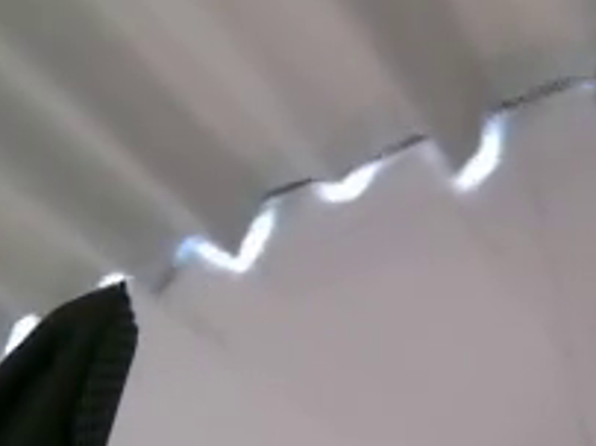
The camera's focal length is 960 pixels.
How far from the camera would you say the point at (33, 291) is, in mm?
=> 1613 mm
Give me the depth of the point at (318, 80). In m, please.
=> 1.36 m
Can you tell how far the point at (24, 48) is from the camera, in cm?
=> 124 cm
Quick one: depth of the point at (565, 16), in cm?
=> 131 cm
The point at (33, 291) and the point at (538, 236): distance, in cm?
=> 83 cm
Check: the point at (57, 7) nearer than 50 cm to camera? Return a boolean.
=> false
